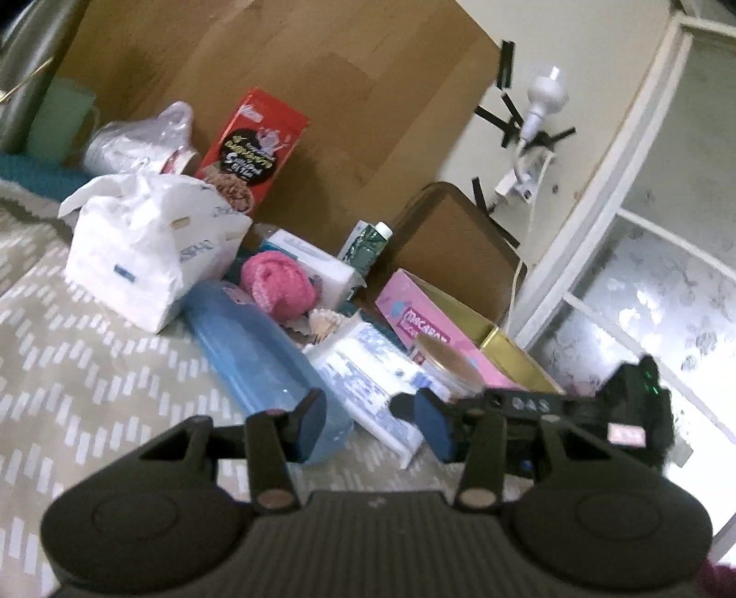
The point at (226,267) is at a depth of 25.8 centimeters.
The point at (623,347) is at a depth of 59.3 centimeters.
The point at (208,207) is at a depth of 22.3 centimeters.
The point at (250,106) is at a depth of 30.1 centimeters.
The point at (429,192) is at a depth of 55.1 centimeters.
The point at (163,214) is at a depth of 15.8 centimeters.
